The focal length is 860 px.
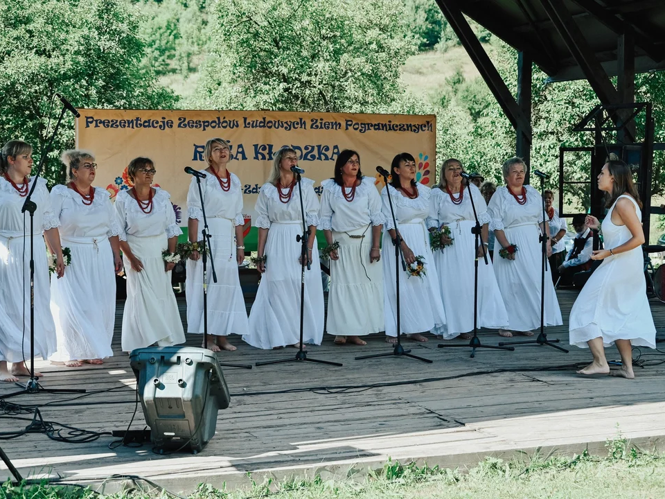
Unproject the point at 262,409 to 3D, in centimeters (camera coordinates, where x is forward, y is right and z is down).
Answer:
(600, -49, 112)

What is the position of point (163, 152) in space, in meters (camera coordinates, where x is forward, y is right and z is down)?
(11.74, -2.31, -1.32)

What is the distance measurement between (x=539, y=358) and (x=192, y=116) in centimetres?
619

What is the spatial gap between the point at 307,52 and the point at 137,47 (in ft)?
16.5

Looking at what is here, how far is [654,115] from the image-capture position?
919 inches

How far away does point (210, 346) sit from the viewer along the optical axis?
8.45 meters

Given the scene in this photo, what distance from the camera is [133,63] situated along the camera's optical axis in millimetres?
25898

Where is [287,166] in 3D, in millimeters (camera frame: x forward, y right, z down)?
(8206, -425, -788)

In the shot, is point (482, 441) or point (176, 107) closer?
point (482, 441)

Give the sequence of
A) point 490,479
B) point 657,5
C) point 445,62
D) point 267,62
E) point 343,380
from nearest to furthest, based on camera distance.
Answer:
point 490,479
point 343,380
point 657,5
point 267,62
point 445,62

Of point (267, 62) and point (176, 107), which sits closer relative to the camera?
point (267, 62)

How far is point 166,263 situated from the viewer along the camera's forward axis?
26.3 ft

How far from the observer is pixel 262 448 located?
16.4 ft

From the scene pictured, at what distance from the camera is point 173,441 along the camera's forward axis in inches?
189

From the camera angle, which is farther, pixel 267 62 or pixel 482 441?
pixel 267 62

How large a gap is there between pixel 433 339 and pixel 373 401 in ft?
9.92

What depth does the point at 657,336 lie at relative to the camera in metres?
9.15

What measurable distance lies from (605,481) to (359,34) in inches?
947

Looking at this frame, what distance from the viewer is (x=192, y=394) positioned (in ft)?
15.2

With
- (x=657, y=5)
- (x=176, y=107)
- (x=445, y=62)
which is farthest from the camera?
(x=445, y=62)

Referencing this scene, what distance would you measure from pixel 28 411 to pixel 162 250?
2430 mm

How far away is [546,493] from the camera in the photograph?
439 cm

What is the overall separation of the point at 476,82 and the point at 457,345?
46956 millimetres
